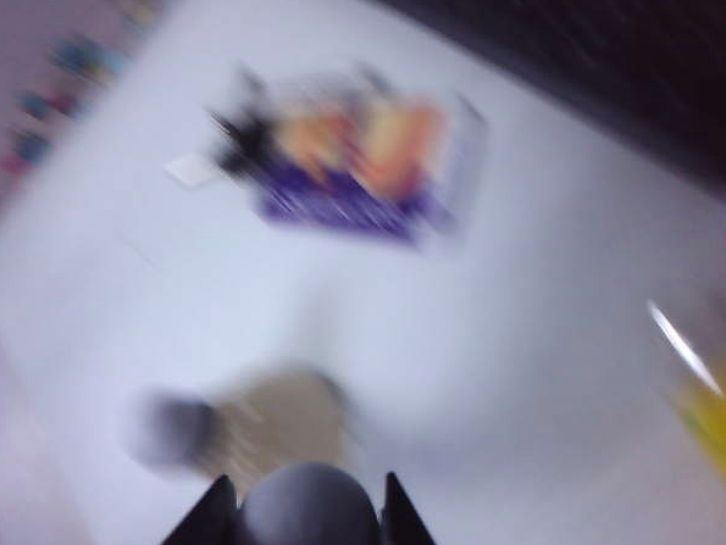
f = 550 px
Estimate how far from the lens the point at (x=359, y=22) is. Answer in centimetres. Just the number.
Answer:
29.6
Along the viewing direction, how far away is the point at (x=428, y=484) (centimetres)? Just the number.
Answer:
21.9
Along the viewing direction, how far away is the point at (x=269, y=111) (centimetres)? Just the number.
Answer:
30.7
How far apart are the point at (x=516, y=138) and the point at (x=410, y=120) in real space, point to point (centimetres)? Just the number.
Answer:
5.1
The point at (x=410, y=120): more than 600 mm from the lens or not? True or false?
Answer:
false
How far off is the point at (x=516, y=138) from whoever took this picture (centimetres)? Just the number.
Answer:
23.7
